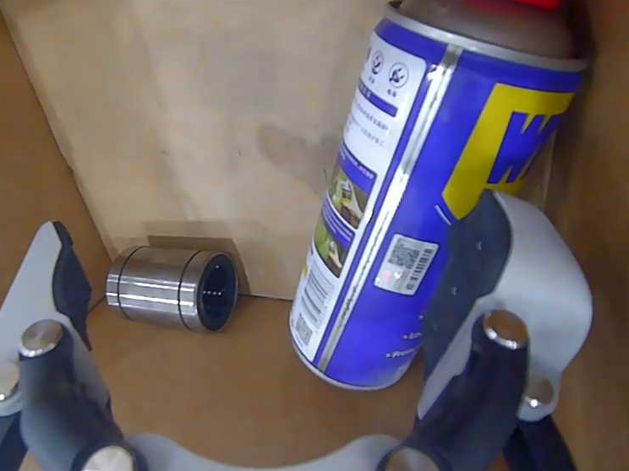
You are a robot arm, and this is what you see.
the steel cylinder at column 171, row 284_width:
4.7 cm
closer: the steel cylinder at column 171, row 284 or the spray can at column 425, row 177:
The spray can
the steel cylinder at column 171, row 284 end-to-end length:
8.6 cm
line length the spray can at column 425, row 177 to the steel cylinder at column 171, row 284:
17.3 cm
